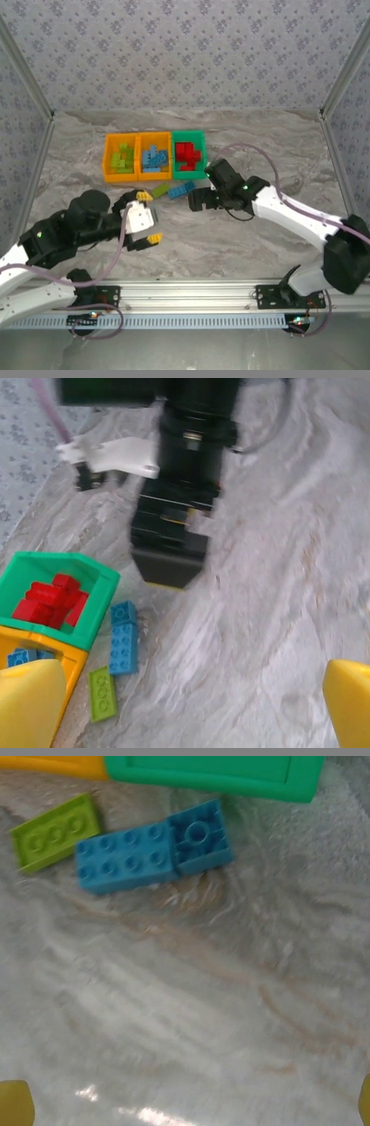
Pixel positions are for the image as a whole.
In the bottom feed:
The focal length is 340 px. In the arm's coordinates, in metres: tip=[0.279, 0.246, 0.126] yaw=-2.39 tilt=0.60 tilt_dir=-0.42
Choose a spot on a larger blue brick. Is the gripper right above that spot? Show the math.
Larger blue brick: pixel (124, 858)
Spot straight below the gripper: (244, 1041)
Gap right in the image ≈ -0.066 m
Gap up in the image ≈ 0.111 m
Image right, in the arm's axes = (cos(yaw), sin(yaw)) = (cos(-2.39), sin(-2.39)) = (-0.731, -0.683)
Image up, in the arm's axes = (-sin(yaw), cos(yaw)) = (0.683, -0.731)
Move = gap right × image right + gap up × image up = -0.066 × (-0.731, -0.683) + 0.111 × (0.683, -0.731) = (0.124, -0.036) m
Goal = tip + move = (0.279, 0.246) + (0.124, -0.036) = (0.403, 0.210) m
Distance to move = √(0.124² + (-0.036)²) = 0.129 m
Lined up (within 0.02 m)? 0.129 ≥ 0.02, so no
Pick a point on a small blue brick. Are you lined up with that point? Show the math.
Small blue brick: pixel (200, 838)
Spot straight below the gripper: (244, 1041)
Gap right in the image ≈ -0.020 m
Gap up in the image ≈ 0.120 m
Image right, in the arm's axes = (cos(yaw), sin(yaw)) = (cos(-2.39), sin(-2.39)) = (-0.731, -0.683)
Image up, in the arm's axes = (-sin(yaw), cos(yaw)) = (0.683, -0.731)
Move = gap right × image right + gap up × image up = -0.020 × (-0.731, -0.683) + 0.120 × (0.683, -0.731) = (0.097, -0.074) m
Goal = tip + move = (0.279, 0.246) + (0.097, -0.074) = (0.376, 0.172) m
Distance to move = √(0.097² + (-0.074)²) = 0.122 m
Lined up (within 0.02 m)? 0.122 ≥ 0.02, so no
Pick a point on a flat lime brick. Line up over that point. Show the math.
Flat lime brick: pixel (56, 833)
Spot straight below the gripper: (244, 1041)
Gap right in the image ≈ -0.123 m
Gap up in the image ≈ 0.142 m
Image right, in the arm's axes = (cos(yaw), sin(yaw)) = (cos(-2.39), sin(-2.39)) = (-0.731, -0.683)
Image up, in the arm's axes = (-sin(yaw), cos(yaw)) = (0.683, -0.731)
Move = gap right × image right + gap up × image up = -0.123 × (-0.731, -0.683) + 0.142 × (0.683, -0.731) = (0.187, -0.020) m
Goal = tip + move = (0.279, 0.246) + (0.187, -0.020) = (0.466, 0.226) m
Distance to move = √(0.187² + (-0.020)²) = 0.188 m
Lined up to begin with (within 0.02 m)? 0.188 ≥ 0.02, so no
